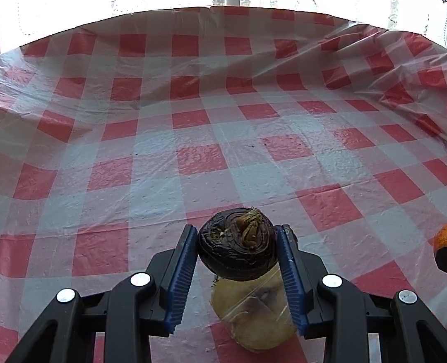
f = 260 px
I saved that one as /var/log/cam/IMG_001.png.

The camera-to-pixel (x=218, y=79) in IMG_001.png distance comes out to 19 inches.
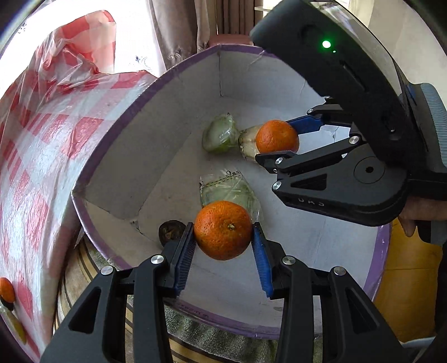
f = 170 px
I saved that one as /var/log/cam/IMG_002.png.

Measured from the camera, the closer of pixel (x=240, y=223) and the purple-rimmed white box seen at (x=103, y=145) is pixel (x=240, y=223).
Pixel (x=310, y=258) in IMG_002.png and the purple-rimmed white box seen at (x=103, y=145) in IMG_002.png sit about 10 inches from each other.
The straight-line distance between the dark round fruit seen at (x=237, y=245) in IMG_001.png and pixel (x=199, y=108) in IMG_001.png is 13 inches.
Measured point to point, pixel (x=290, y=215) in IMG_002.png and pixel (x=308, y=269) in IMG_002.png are 6 inches apart.
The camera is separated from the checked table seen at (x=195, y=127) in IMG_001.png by 14 inches.
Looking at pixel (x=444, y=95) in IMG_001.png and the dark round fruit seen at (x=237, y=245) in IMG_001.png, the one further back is pixel (x=444, y=95) in IMG_001.png.
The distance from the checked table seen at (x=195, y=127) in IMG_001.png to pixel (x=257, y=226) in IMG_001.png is 11 inches.
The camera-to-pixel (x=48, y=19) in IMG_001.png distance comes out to 16 inches.
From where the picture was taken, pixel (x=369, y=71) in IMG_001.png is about 18 inches away.
